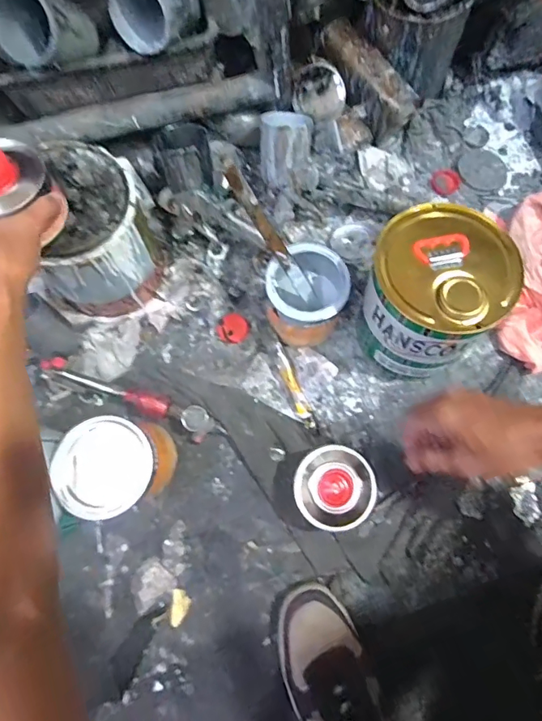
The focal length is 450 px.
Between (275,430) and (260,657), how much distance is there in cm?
27.5

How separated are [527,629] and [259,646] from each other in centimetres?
33.6

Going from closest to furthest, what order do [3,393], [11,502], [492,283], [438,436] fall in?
[11,502]
[3,393]
[438,436]
[492,283]

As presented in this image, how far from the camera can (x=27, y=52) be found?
21.47 inches

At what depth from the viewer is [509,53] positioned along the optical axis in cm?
68.8

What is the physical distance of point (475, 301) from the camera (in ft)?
1.56

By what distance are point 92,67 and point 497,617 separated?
2.898 feet

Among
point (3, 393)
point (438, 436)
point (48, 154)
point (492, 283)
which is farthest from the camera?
point (48, 154)

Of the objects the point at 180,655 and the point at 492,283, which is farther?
the point at 180,655

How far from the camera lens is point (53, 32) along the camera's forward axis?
500mm

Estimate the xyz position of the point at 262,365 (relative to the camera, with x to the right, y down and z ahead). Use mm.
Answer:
(-11, 2, 683)

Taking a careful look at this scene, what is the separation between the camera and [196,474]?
66.5 centimetres

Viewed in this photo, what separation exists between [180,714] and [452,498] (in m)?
0.42

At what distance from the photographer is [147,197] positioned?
0.75 meters

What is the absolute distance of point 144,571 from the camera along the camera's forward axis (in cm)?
64.1

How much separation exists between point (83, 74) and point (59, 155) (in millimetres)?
153

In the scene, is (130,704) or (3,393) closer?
(3,393)

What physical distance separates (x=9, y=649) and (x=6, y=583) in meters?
0.03

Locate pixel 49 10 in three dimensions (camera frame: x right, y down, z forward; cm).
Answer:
(-25.6, -40.7, 49.1)

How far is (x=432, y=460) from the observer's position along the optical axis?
0.45 meters

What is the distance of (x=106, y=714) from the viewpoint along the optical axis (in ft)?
2.00

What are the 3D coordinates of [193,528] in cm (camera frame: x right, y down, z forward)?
(-10.3, 22.1, 65.4)

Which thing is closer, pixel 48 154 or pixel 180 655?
pixel 48 154
